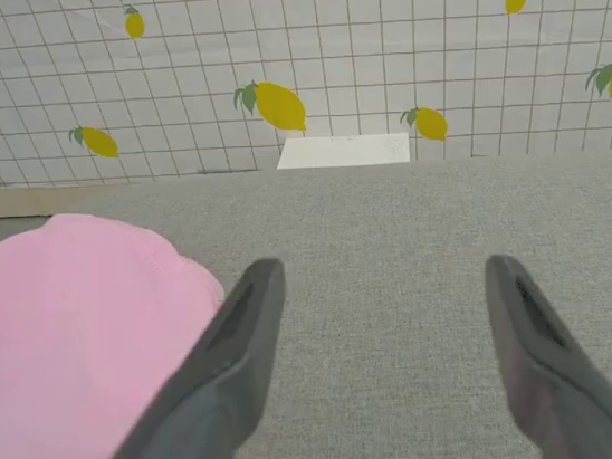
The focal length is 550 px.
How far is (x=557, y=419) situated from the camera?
0.254ft

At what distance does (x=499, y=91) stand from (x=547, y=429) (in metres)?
0.90

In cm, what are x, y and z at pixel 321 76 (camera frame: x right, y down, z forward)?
(2.3, -25.4, 91.2)

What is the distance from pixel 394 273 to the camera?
33.2 centimetres

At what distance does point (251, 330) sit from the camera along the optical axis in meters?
0.09

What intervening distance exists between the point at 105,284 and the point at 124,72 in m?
0.77

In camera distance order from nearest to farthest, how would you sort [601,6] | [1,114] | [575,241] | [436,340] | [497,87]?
[436,340] → [575,241] → [601,6] → [497,87] → [1,114]

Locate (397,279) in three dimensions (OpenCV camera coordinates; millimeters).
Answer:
(54, 30, 326)

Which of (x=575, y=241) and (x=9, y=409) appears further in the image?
(x=575, y=241)

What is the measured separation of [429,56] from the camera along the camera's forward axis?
0.87 meters

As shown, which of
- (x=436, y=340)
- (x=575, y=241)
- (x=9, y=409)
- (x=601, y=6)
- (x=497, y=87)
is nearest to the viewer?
(x=9, y=409)

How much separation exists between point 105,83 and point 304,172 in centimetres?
64.0

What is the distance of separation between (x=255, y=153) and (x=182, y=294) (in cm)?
76.2

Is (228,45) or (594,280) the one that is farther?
(228,45)

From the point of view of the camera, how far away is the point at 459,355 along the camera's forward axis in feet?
0.89

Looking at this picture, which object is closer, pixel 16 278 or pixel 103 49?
pixel 16 278

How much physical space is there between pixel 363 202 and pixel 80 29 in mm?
711

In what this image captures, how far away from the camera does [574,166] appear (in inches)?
16.01

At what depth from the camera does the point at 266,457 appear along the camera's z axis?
0.25m

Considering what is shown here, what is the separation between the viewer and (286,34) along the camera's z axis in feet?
2.88

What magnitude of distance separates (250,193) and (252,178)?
0.02 meters

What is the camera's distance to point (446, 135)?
951mm

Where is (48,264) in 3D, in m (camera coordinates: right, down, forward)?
(-0.117, 0.016, 0.259)
